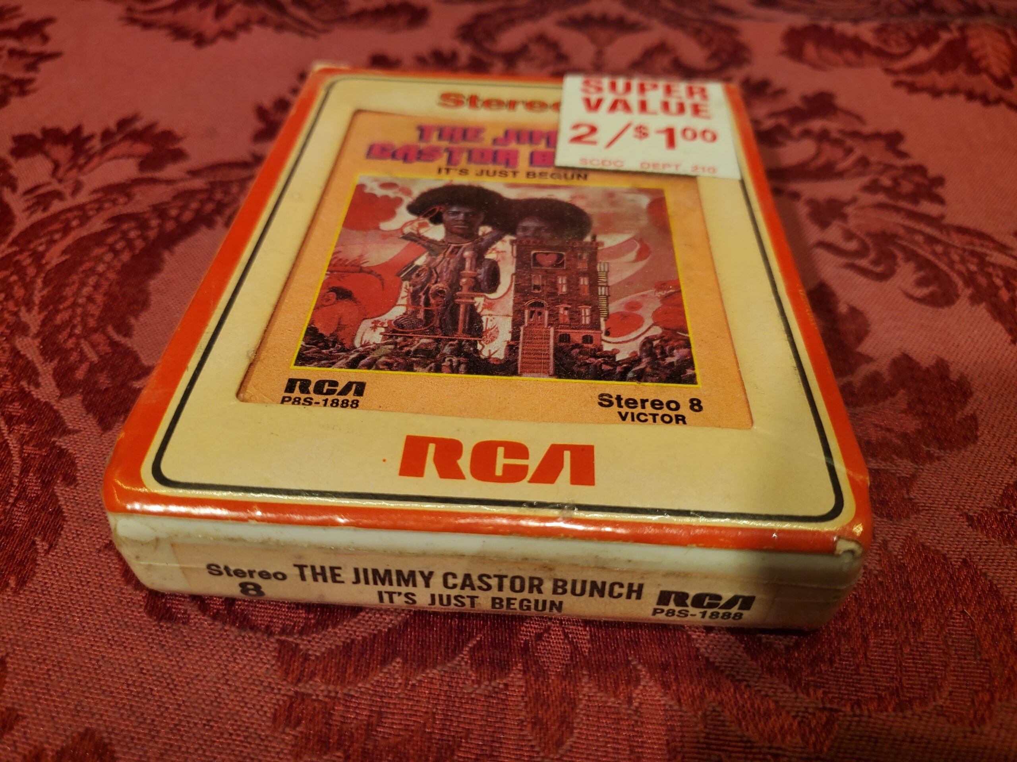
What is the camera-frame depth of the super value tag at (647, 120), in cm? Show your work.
Edges: (560, 118), (732, 131)
Real size across the line of sight ~ 3.9 cm
Size in pixels = sqrt((732 - 560)**2 + (131 - 118)**2) = 172 px
Focal length ~ 760 px
Distance from the camera = focal length * real size / size in pixels = 760 * 3.9 / 172 = 17.2 cm
